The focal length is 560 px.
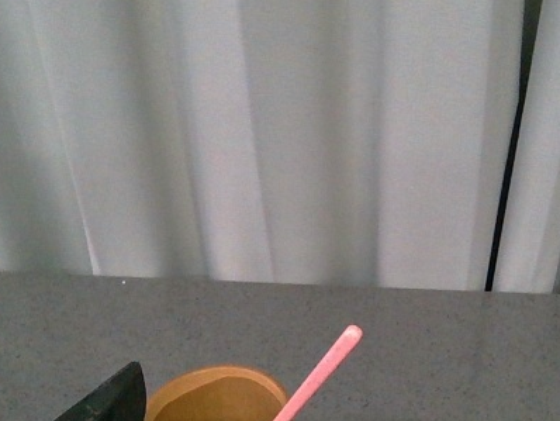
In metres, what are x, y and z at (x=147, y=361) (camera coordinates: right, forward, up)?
(-0.127, 0.537, -0.145)

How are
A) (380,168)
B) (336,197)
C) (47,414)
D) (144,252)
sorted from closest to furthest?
(47,414)
(380,168)
(336,197)
(144,252)

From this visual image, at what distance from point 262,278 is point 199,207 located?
0.355 feet

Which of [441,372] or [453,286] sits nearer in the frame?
[441,372]

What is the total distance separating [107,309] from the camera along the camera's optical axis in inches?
24.33

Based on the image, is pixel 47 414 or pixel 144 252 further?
pixel 144 252

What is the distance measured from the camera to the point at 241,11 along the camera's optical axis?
1.658 feet

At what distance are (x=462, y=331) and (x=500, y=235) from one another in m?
0.13

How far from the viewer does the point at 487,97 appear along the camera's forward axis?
0.51 m

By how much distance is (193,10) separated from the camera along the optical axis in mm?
526

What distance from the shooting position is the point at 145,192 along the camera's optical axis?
0.64 meters

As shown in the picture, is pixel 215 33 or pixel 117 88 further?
pixel 117 88

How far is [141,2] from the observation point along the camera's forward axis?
55.9 cm

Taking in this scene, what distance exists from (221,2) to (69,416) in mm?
475

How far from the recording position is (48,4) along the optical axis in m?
0.54

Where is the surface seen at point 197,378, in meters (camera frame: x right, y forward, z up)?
(-0.048, 0.323, -0.098)

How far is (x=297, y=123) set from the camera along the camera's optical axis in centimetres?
56.1

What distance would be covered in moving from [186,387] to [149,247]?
0.36 m

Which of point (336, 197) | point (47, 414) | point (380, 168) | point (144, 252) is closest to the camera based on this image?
point (47, 414)

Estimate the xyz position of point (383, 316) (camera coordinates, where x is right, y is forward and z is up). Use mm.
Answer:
(109, 578, -111)

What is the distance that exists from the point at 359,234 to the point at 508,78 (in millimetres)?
230

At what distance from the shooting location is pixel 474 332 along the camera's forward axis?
545 mm

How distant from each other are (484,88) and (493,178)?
3.98 inches
